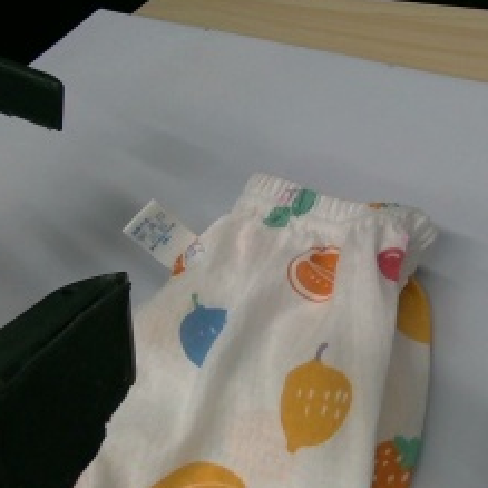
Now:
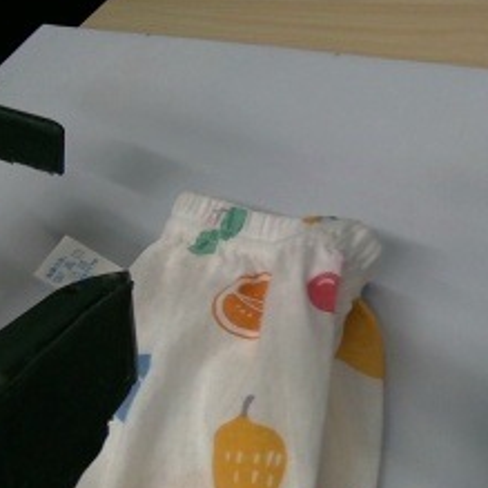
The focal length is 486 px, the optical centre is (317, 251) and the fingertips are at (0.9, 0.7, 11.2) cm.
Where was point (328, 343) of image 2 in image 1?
[393, 307]
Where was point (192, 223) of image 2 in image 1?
[266, 200]
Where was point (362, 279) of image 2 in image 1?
[418, 259]
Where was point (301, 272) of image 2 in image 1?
[374, 245]
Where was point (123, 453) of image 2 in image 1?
[202, 386]
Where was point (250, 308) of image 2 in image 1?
[319, 275]
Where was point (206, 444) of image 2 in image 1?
[274, 386]
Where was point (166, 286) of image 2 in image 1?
[239, 252]
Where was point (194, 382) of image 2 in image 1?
[264, 334]
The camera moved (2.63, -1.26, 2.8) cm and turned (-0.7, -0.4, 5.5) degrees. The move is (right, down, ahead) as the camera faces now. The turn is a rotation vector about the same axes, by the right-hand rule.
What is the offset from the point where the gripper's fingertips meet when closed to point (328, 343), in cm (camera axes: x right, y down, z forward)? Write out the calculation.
In image 1: (393, 307)
Lens distortion: small
Without the rotation = (393, 307) rotated by (0.7, 0.4, -5.5) degrees = (401, 293)
Disparity in x = 401 − 328 = 73 px
Pixels from centre = 401 − 317 = 84 px
Depth = (focal length × move right − pixels from centre × move ahead) / disparity = (486 × 2.63 − 84 × 2.8) / 73 = (1278.18 − 235.2) / 73 = 1042.98 / 73 = 14.3 cm
Right of the camera = (x − centre x) × depth / focal length = (328 − 317) × 14.3 / 486 = 0.3 cm
Down from the camera = (y − centre y) × depth / focal length = (343 − 251) × 14.3 / 486 = 2.7 cm
From the fingertips = (right, down, depth) − fingertips = (0.3, 2.7, 14.3) − (0.9, 0.7, 11.2) = (-0.6, 2.0, 3.1) cm
Would the fingertips close on that exact spot? no
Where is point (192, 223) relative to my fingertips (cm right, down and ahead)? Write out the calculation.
In image 1: (266, 200)
Lens distortion: small
Without the rotation = (266, 200) rotated by (0.7, 0.4, -5.5) degrees = (264, 199)
Disparity in x = 264 − 192 = 72 px
Pixels from centre = 264 − 317 = -53 px
Depth = (focal length × move right − pixels from centre × move ahead) / disparity = (486 × 2.63 − (-53) × 2.8) / 72 = (1278.18 − (-148.4)) / 72 = 1426.58 / 72 = 19.8 cm
Right of the camera = (x − centre x) × depth / focal length = (192 − 317) × 19.8 / 486 = -5.1 cm
Down from the camera = (y − centre y) × depth / focal length = (223 − 251) × 19.8 / 486 = -1.1 cm
From the fingertips = (right, down, depth) − fingertips = (-5.1, -1.1, 19.8) − (0.9, 0.7, 11.2) = (-6.0, -1.8, 8.6) cm
Would the fingertips close on that exact spot? no
